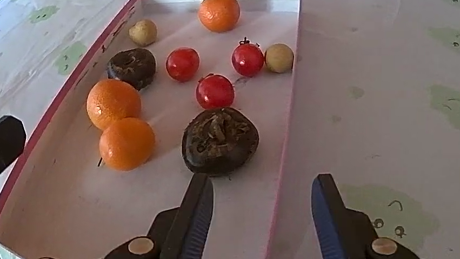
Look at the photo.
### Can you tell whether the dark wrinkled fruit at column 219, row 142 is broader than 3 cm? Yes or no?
yes

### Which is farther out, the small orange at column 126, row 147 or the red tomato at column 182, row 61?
the red tomato

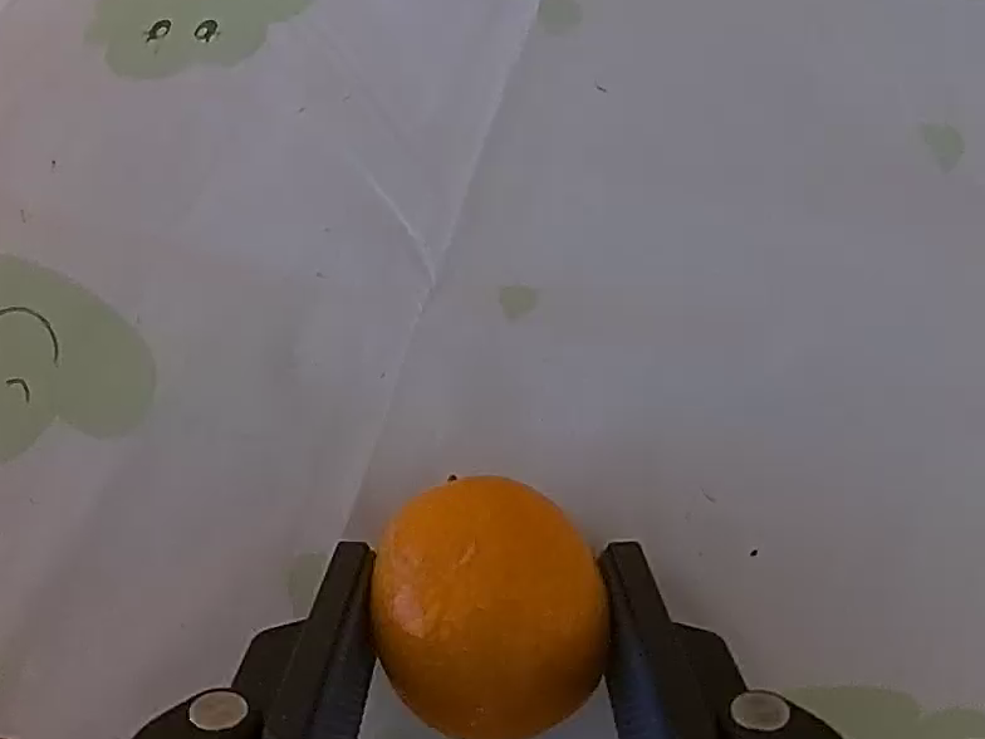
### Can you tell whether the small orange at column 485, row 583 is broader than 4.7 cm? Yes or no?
no

